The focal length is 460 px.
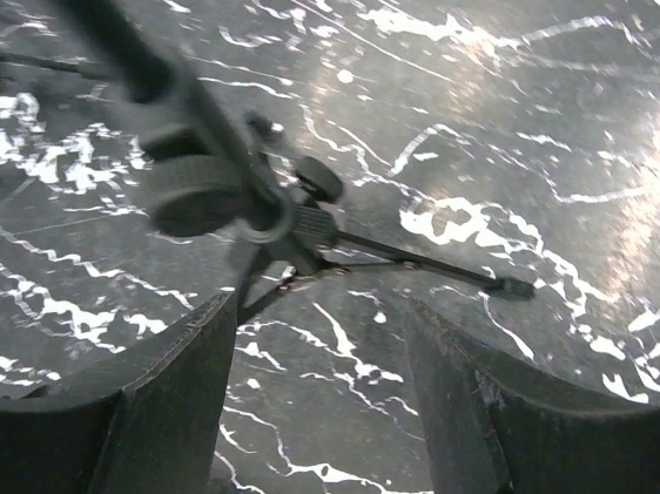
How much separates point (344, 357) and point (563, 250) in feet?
0.420

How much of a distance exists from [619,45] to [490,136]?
0.070m

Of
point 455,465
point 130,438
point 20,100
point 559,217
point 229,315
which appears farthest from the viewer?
point 20,100

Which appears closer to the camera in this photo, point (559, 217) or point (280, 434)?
point (559, 217)

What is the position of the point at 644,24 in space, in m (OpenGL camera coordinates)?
(0.146, 0.104, -0.214)

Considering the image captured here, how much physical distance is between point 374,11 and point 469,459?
0.790 feet

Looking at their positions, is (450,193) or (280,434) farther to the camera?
(280,434)

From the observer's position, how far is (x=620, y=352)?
219 mm

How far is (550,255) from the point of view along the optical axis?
228 millimetres

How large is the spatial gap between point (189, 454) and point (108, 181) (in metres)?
0.264

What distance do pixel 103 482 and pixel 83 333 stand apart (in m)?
0.301

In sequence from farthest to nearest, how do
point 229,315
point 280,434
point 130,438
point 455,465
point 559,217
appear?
point 280,434 → point 559,217 → point 229,315 → point 455,465 → point 130,438

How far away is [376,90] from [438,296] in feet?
0.385

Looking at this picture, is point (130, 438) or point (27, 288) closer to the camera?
point (130, 438)

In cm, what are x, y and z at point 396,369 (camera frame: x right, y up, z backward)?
(3.7, -6.7, -25.3)

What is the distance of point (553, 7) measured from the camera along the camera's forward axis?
0.226m

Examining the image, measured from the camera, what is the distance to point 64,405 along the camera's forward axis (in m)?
0.058

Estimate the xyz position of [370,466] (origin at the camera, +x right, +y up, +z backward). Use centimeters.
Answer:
(2.3, -12.4, -25.8)

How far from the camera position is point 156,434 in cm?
7.9

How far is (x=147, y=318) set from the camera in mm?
306

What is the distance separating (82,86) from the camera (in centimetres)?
32.1

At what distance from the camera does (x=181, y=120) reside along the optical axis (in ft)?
0.291

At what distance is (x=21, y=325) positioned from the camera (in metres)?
0.343
